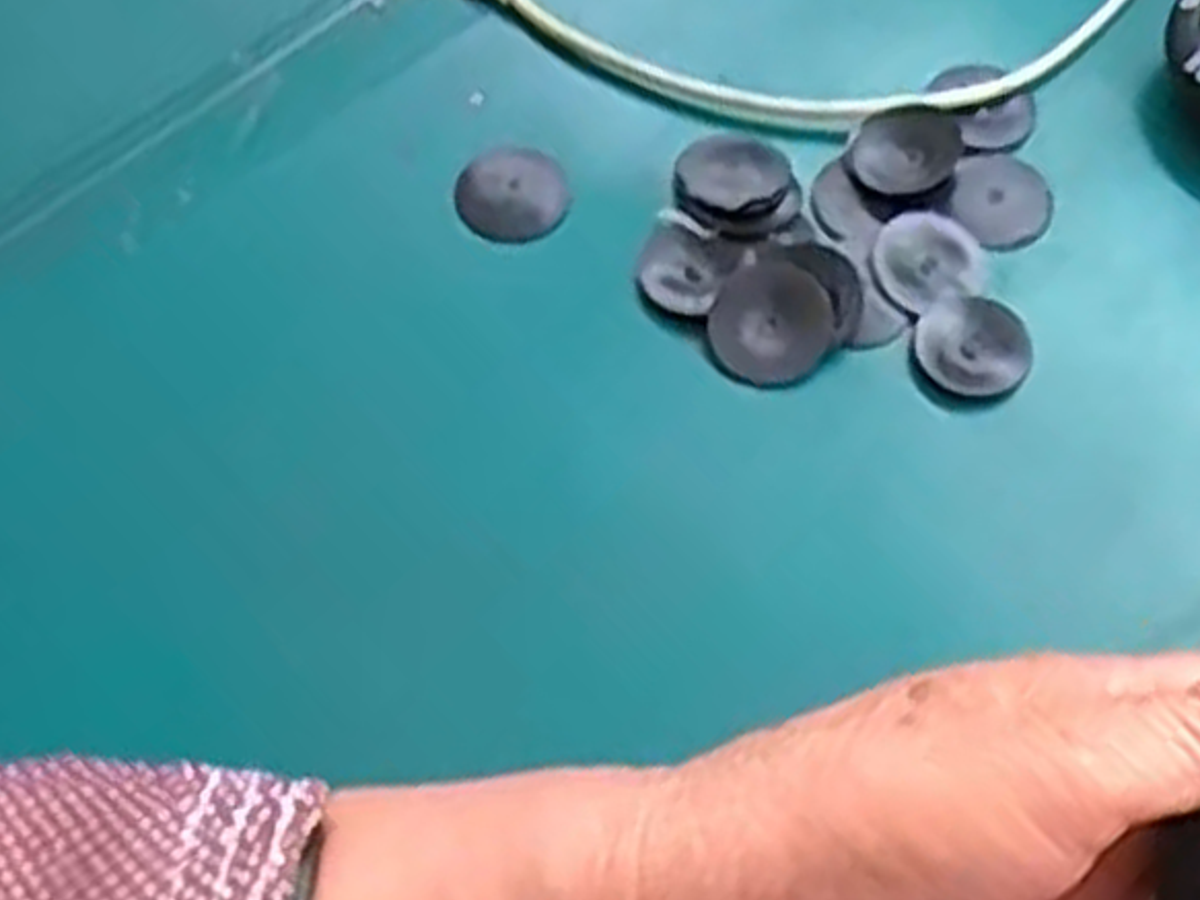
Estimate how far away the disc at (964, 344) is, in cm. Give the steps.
Edges: (909, 350), (1033, 350)
Physical size ~ 2.9 cm
Size in pixels = 1033 - 909 = 124 px
Focal length ~ 1550 px
Distance from the camera = focal length * physical size / size in pixels = 1550 * 2.9 / 124 = 36.2 cm
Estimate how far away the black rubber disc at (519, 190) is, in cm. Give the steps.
Edges: (453, 197), (570, 197)
Physical size ~ 2.9 cm
Size in pixels = 570 - 453 = 117 px
Distance from the camera = focal length * physical size / size in pixels = 1550 * 2.9 / 117 = 38.4 cm
